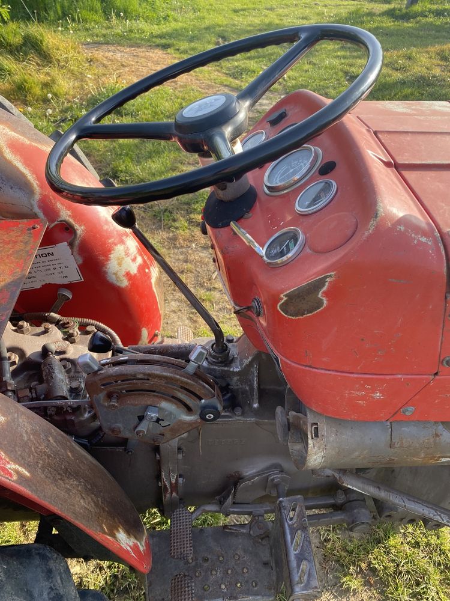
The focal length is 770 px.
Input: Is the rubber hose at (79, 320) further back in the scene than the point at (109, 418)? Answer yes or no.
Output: Yes.
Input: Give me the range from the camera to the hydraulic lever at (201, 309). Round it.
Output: 1.2 m.
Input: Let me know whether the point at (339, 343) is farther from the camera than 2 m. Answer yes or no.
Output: No.
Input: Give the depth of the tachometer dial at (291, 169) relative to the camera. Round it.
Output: 1.2 m.
